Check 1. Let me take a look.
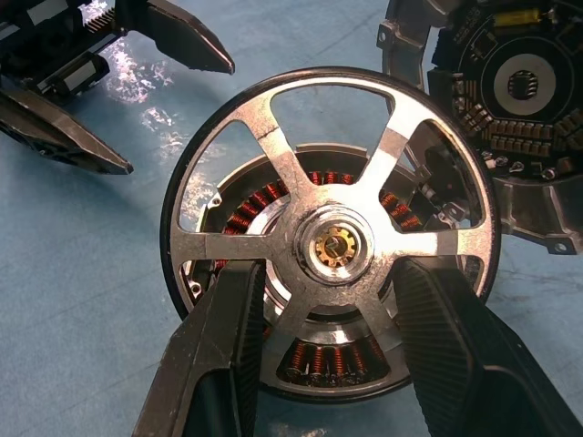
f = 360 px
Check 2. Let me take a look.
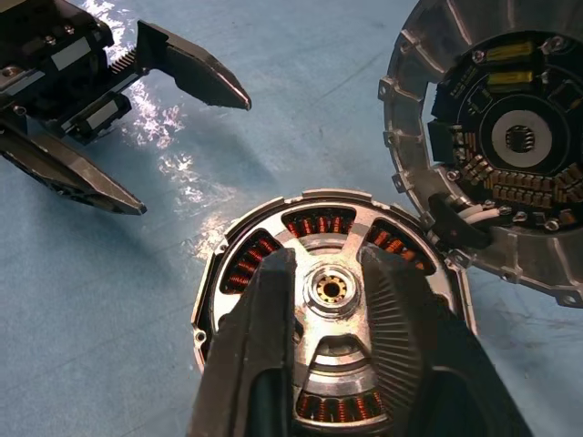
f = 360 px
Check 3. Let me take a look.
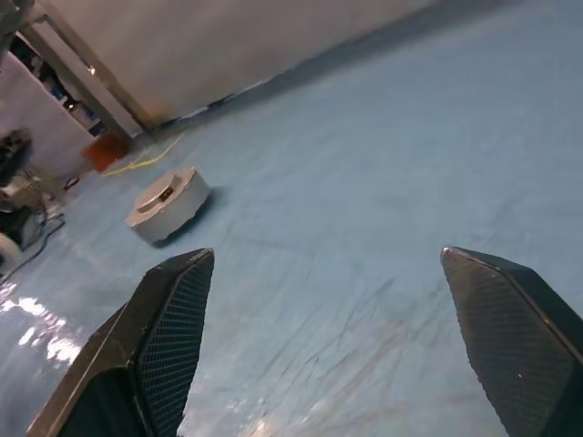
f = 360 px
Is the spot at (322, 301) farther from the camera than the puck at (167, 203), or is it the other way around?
My answer is the puck at (167, 203).
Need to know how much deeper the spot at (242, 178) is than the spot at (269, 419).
It's 21.1 centimetres farther away.
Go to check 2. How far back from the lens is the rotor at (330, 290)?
About 11.7 centimetres.
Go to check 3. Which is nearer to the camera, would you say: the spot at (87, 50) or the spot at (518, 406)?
The spot at (518, 406), I think.
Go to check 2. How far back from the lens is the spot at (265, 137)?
Around 21.8 centimetres.
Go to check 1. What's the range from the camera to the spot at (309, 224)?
Somewhere near 8.7 centimetres.
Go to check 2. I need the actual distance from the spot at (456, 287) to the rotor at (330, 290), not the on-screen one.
It comes to 4.4 centimetres.
